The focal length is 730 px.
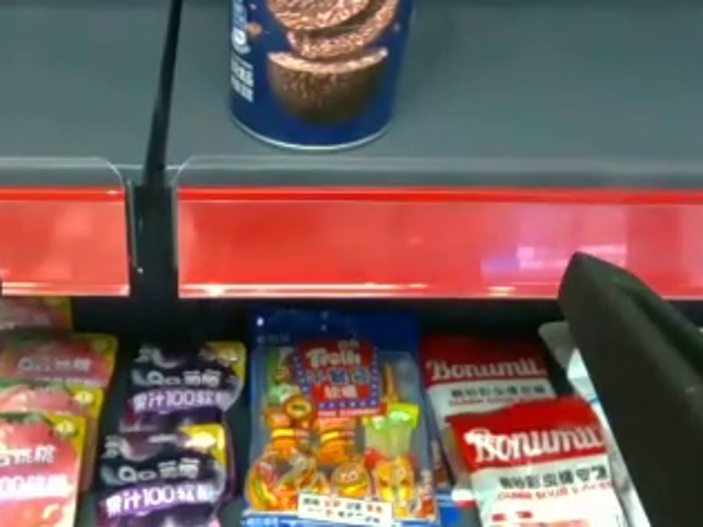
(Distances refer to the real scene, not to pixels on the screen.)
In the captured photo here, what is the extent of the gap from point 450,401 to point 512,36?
39.5 cm

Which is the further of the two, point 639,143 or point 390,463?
point 390,463

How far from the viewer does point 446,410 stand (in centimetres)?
66.7

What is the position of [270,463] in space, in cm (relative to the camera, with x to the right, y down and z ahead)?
(-6.7, 16.6, 59.2)

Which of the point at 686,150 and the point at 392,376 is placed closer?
the point at 686,150

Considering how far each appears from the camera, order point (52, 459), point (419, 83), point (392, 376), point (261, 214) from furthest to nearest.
point (392, 376), point (52, 459), point (419, 83), point (261, 214)

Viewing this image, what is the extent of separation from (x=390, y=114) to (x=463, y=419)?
425mm

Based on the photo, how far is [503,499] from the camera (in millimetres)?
606

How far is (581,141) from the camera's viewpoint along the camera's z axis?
0.293 m

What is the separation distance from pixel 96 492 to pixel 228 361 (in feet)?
0.557

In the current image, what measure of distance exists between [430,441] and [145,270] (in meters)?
0.430

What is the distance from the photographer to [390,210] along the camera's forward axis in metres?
0.266

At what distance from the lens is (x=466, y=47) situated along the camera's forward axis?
345 mm

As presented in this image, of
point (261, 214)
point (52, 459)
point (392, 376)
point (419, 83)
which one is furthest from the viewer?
point (392, 376)

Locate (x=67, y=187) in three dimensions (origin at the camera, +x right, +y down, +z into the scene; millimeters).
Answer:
(-100, -27, 248)

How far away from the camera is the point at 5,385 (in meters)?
0.614

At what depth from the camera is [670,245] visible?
0.939 feet

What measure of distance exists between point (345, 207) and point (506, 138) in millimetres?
69

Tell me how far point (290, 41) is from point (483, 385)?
503mm

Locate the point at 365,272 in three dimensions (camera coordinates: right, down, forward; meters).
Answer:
(0.004, 0.004, 0.271)

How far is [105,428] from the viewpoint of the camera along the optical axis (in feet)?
2.034

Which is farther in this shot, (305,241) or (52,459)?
(52,459)

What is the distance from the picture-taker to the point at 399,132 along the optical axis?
284mm
